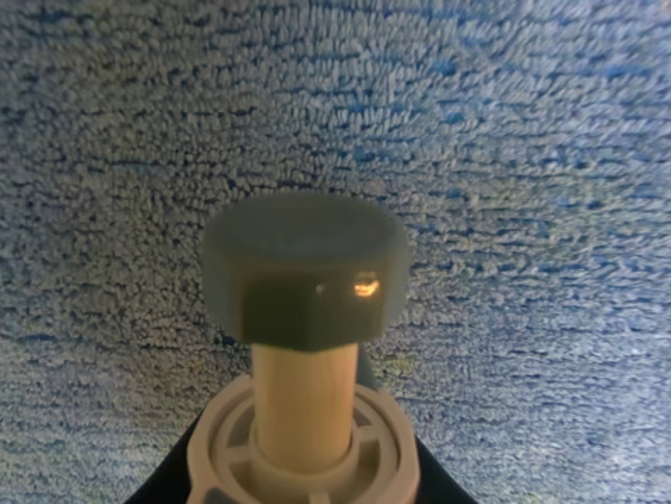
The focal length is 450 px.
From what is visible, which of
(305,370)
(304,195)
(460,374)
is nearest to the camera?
(305,370)

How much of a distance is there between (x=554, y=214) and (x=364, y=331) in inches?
1.97

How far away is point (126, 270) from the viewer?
0.10m

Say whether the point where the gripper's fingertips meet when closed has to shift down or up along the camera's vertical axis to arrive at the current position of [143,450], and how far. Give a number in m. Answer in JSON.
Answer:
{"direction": "down", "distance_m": 0.020}

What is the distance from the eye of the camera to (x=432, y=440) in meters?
0.12

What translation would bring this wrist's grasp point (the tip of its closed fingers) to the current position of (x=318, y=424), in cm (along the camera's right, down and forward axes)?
(0.8, -1.0, -2.6)

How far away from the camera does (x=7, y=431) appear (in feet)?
0.38

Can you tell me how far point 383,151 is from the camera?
0.287ft

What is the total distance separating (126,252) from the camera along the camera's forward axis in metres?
0.09

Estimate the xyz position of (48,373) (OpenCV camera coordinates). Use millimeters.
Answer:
(-73, 31, 107)

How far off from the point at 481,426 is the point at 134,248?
9.8 cm

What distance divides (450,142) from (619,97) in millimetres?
30

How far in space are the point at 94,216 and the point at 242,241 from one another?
0.04 meters

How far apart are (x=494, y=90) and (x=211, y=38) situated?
50 millimetres

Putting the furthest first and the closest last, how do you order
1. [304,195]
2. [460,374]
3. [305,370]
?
1. [460,374]
2. [304,195]
3. [305,370]

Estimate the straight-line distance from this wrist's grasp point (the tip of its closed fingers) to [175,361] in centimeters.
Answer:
3.2

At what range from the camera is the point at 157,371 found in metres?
0.11

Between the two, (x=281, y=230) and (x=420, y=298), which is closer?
(x=281, y=230)

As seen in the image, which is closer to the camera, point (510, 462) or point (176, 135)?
point (176, 135)

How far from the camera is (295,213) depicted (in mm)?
82

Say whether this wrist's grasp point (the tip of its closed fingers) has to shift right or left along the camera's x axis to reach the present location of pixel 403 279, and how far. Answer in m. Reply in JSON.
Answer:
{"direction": "right", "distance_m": 0.025}

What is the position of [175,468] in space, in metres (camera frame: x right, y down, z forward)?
(-0.024, 0.032, 0.065)

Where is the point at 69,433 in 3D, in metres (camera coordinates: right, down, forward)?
(-0.073, 0.050, 0.117)

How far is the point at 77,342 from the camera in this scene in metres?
0.10

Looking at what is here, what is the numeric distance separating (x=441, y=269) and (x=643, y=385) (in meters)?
0.06

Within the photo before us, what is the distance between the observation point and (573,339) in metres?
0.11
